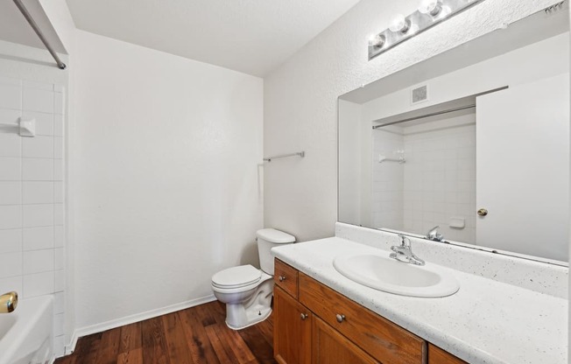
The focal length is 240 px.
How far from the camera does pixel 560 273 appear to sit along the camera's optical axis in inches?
31.7

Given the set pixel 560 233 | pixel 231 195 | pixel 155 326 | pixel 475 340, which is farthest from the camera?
pixel 231 195

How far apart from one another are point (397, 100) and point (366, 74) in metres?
0.27

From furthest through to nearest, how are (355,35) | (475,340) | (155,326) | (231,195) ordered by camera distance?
(231,195)
(155,326)
(355,35)
(475,340)

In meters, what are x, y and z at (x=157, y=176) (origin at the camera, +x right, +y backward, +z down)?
(-1.12, -2.08, -0.05)

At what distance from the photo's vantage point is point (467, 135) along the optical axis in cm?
109

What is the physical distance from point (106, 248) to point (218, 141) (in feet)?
4.21

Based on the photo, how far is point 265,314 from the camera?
6.77 ft

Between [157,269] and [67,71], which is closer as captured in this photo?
[67,71]

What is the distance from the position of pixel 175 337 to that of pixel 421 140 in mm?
2142

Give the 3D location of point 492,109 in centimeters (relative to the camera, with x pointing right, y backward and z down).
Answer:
(87, -100, -30)

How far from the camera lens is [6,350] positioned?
1.09 metres

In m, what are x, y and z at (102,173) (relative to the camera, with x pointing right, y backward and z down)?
(-1.44, -1.87, -0.07)

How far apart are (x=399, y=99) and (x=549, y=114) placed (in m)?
0.63

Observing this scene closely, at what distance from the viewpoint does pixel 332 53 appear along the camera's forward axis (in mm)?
1752

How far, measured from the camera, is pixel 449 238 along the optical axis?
3.73 ft

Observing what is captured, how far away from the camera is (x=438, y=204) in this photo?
121 centimetres

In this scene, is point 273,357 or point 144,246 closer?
point 273,357

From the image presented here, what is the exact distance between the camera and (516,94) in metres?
0.94

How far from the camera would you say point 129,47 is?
6.47 feet

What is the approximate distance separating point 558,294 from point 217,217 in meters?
2.22

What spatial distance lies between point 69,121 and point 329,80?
73.5 inches
